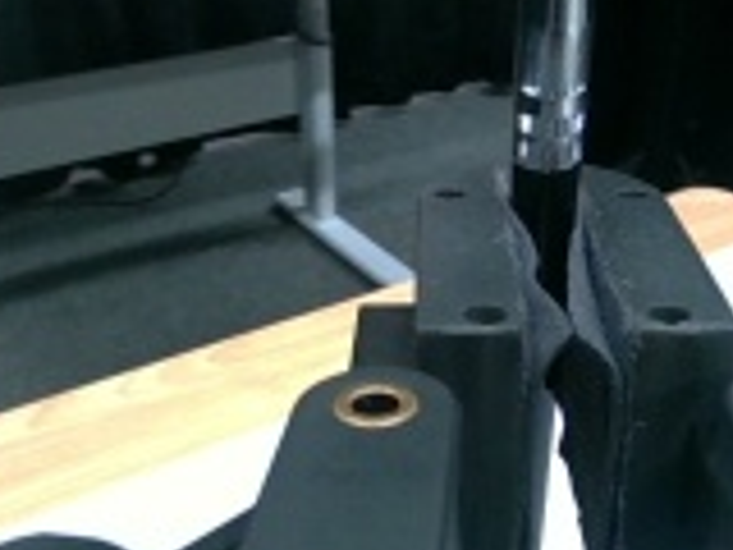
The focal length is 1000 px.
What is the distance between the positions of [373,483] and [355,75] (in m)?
2.40

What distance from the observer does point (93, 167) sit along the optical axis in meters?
2.19

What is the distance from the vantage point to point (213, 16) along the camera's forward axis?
1956 millimetres

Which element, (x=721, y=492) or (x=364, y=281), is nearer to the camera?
(x=721, y=492)

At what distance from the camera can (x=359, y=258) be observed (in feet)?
6.06

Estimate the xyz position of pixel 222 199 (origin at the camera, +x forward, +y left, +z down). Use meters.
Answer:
(2.157, 0.300, -0.159)

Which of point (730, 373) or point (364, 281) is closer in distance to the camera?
point (730, 373)

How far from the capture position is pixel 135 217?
6.797ft

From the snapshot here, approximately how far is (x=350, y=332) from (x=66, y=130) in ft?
4.31

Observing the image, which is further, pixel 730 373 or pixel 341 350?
pixel 341 350

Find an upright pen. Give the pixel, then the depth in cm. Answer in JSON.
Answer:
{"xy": [547, 20], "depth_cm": 10.3}

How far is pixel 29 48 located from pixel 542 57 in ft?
6.19

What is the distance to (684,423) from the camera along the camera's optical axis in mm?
82

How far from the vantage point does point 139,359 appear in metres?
1.63

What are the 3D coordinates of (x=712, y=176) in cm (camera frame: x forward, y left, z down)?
(146.9, -52.6, -14.9)

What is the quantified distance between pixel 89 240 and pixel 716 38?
4.025ft

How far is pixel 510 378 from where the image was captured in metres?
0.08

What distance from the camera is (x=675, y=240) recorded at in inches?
3.81
